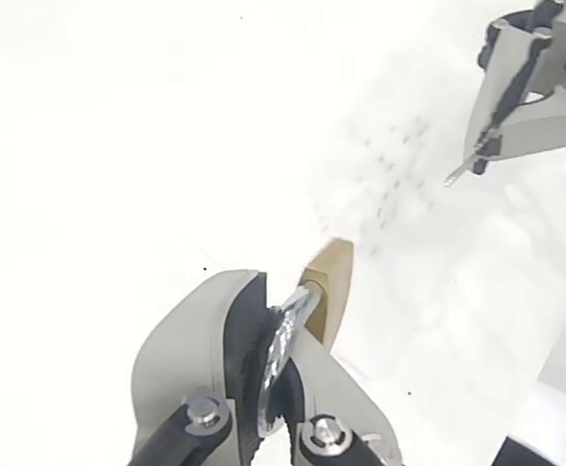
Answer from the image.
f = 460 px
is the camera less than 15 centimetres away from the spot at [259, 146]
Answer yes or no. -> No.
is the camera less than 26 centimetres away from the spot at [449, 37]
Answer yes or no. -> No.
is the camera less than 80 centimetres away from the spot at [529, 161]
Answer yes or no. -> Yes.
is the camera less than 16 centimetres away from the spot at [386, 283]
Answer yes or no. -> No.
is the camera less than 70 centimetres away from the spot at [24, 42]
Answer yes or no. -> Yes.
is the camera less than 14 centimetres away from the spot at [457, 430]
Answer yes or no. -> No.
